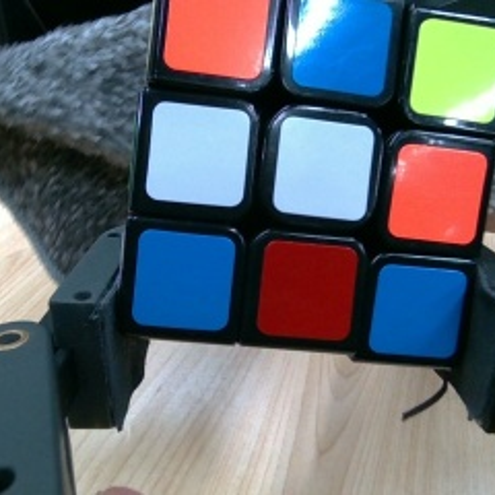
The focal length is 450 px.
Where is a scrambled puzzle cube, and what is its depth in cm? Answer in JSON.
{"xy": [320, 112], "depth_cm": 7.5}
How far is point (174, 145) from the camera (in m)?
0.075
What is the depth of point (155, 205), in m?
0.077
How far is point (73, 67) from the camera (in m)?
0.127
